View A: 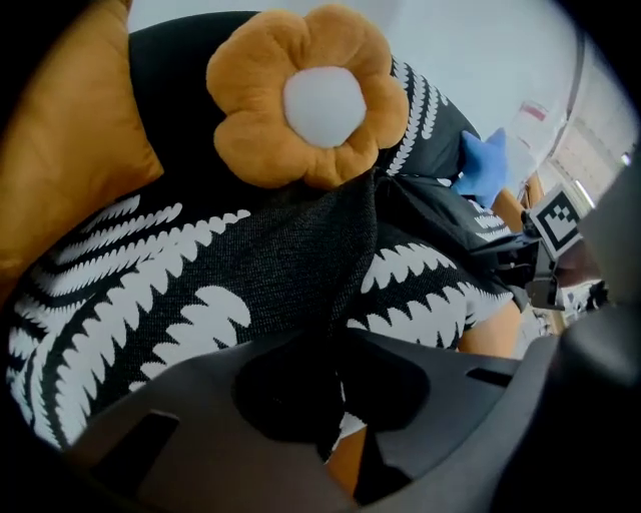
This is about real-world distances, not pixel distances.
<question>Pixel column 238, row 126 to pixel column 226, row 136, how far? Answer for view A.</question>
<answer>0.022 m</answer>
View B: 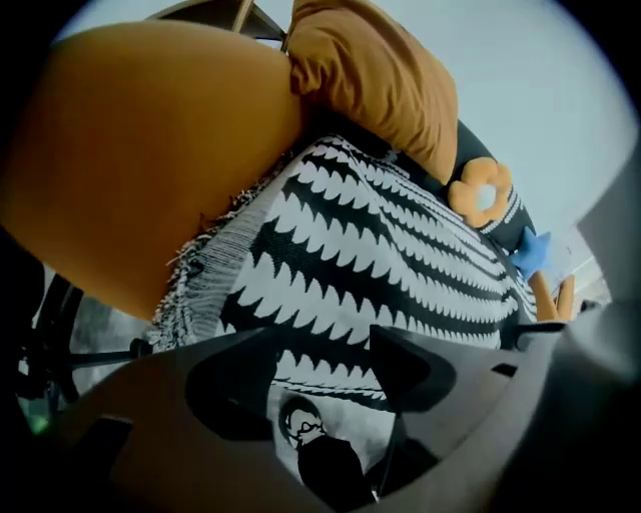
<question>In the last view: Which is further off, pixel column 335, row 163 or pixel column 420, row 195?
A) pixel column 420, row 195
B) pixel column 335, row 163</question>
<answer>A)</answer>
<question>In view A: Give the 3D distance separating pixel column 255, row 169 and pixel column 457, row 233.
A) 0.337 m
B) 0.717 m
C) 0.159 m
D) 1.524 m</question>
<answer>A)</answer>
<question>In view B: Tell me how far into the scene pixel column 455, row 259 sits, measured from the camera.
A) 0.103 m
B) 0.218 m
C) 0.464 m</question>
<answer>B)</answer>
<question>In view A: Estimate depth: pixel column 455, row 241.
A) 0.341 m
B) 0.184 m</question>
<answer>B)</answer>
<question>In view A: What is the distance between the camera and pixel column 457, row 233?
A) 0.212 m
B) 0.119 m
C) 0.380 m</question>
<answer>A)</answer>
